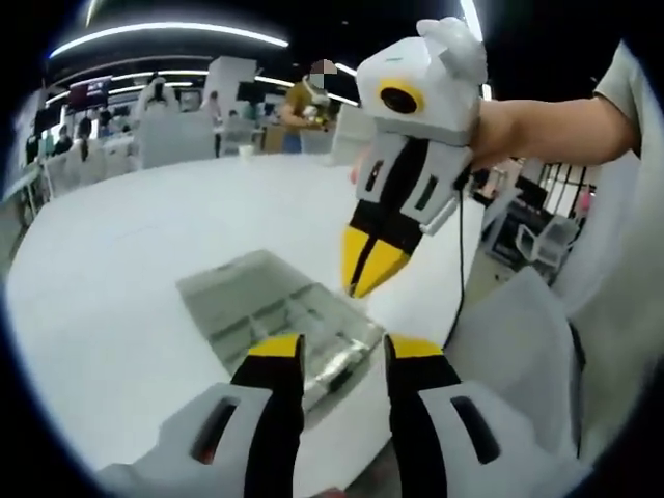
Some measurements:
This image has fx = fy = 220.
what depth is point column 476, row 246 at
Use cm. Answer in a sentence.
As far as I can tell, point column 476, row 246 is 66.7 cm from the camera.

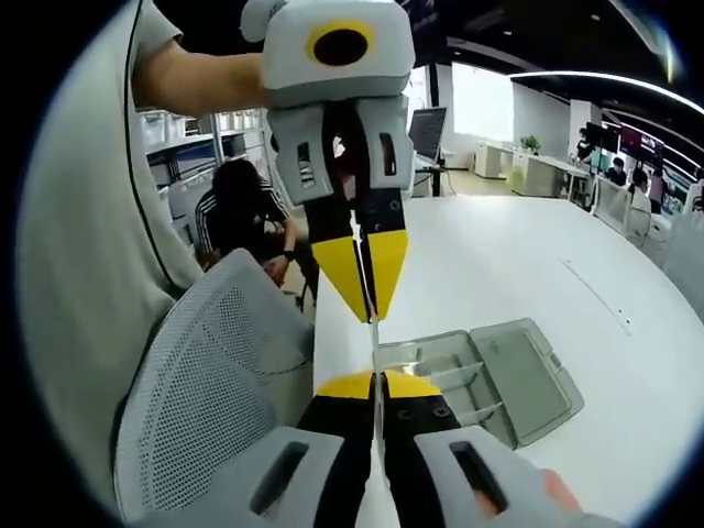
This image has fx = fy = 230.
what depth is point column 405, row 174 at
Use cm. Answer in a sentence.
As far as I can tell, point column 405, row 174 is 11.6 cm from the camera.

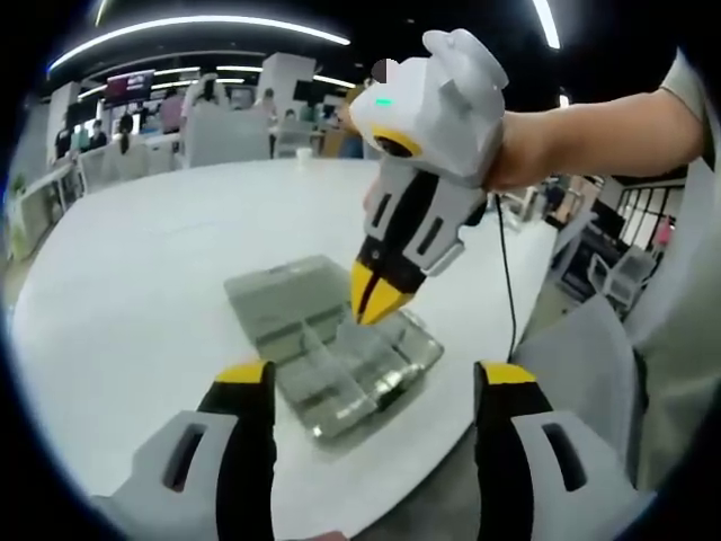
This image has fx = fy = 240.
what depth is point column 491, row 198 at
Use cm. Answer in a sentence.
As far as I can tell, point column 491, row 198 is 114.9 cm from the camera.

